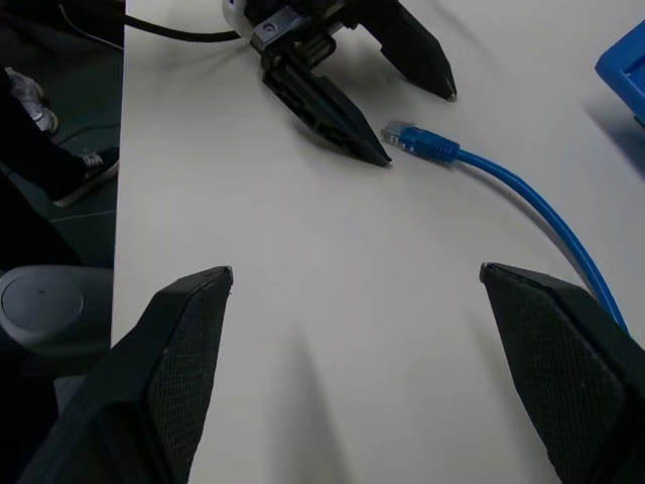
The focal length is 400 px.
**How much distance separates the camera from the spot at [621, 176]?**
18.9 centimeters

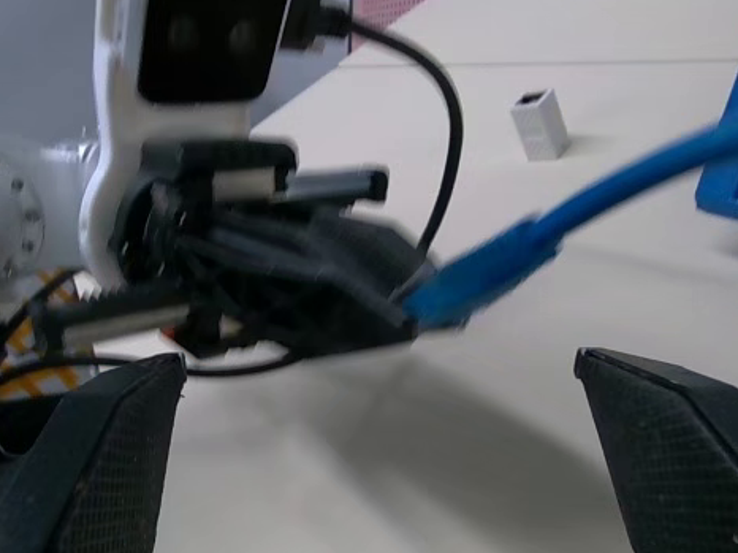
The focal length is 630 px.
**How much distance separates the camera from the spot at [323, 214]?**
16.0 centimeters

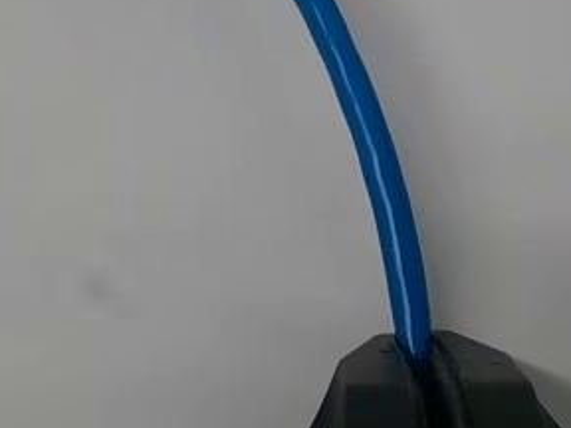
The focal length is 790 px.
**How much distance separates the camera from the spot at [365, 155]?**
9.3 centimeters

